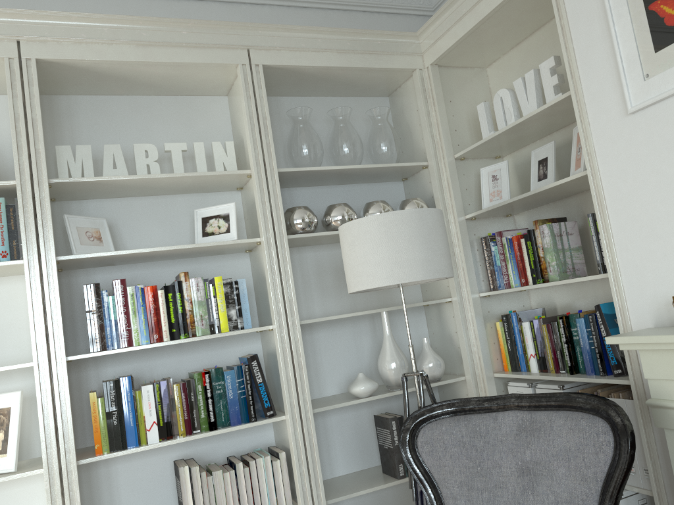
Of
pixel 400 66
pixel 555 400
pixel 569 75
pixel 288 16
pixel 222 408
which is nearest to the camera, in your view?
pixel 555 400

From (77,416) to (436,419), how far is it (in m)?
1.60

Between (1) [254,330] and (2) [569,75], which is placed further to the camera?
(1) [254,330]

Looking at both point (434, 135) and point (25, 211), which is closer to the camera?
point (25, 211)

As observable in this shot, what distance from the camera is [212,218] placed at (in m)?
2.74

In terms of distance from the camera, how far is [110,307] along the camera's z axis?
2453mm

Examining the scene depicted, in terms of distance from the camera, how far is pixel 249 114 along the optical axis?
8.99 ft

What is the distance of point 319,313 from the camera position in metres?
3.11

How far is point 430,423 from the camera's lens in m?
2.10

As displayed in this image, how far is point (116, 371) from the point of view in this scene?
2.69 meters

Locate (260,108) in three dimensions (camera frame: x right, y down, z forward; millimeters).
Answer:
(-362, -682, 2755)

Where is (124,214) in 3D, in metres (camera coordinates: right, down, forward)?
(-1.02, -0.19, 2.82)

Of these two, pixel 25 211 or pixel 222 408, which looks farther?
pixel 222 408

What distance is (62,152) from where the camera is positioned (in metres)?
2.55

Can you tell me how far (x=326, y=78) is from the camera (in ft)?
10.1

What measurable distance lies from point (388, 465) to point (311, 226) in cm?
123

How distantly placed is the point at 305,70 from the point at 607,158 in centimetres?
152

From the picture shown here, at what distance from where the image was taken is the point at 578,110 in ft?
7.30

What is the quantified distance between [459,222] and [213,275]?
50.4 inches

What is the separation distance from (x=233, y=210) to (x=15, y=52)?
1.09 meters

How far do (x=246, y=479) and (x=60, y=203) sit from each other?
4.99 feet

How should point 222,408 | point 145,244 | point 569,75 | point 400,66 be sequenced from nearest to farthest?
point 569,75, point 222,408, point 145,244, point 400,66

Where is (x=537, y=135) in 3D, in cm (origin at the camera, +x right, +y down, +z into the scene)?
(98, -57, 285)
